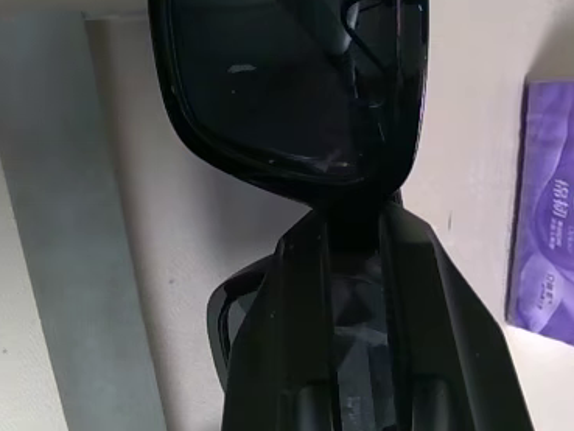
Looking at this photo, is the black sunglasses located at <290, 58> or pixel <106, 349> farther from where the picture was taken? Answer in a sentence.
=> Between pixel <106, 349> and the black sunglasses located at <290, 58>, the one that lies farther from the camera is pixel <106, 349>.
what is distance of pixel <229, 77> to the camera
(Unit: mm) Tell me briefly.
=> Pixel <229, 77> lies at roughly 122 millimeters from the camera.
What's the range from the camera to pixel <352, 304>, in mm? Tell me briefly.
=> From the lens, pixel <352, 304> is about 127 millimeters away.
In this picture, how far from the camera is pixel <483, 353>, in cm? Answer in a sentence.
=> The estimated depth of pixel <483, 353> from the camera is 8.7 centimeters.
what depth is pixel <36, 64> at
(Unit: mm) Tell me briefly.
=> In camera coordinates, pixel <36, 64> has a depth of 141 millimeters.
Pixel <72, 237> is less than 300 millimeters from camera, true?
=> yep
